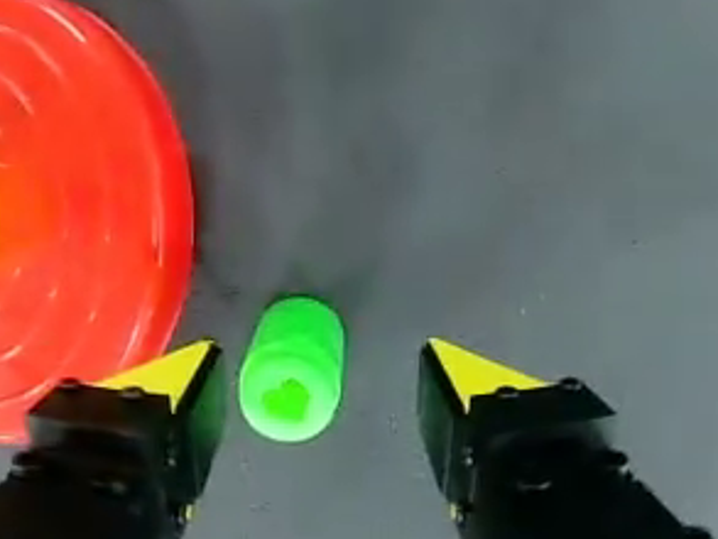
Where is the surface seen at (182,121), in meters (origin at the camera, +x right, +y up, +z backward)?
(-0.059, 0.048, -0.161)

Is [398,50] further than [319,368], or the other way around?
[398,50]

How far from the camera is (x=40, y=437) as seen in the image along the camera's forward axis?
81 mm

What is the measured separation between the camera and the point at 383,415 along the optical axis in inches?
7.03

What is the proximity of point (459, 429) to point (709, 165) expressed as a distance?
16.1 centimetres

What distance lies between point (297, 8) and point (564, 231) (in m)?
0.12

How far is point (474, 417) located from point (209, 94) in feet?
0.43

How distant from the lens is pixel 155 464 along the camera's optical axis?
8.4 cm

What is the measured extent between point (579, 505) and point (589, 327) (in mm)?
119

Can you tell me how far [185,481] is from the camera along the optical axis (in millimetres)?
98

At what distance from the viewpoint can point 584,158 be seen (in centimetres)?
16.9

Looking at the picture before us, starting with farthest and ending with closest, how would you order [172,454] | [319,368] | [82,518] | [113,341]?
[113,341] → [319,368] → [172,454] → [82,518]

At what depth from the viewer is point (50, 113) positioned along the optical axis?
0.454 feet

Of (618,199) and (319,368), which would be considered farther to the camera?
(618,199)

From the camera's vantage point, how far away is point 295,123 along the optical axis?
16.3 cm

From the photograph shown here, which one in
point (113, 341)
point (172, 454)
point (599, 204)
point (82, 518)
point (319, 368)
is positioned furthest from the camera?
point (599, 204)

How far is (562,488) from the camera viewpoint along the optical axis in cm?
7.6

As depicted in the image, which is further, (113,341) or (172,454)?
(113,341)

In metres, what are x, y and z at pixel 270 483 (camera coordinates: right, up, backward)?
(-0.031, -0.082, -0.181)

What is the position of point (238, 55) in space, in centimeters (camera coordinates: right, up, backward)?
(-4.0, 7.0, -15.9)

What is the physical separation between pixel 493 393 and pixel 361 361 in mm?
83

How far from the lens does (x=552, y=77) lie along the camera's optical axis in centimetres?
16.4

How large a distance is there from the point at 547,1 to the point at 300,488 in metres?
0.20
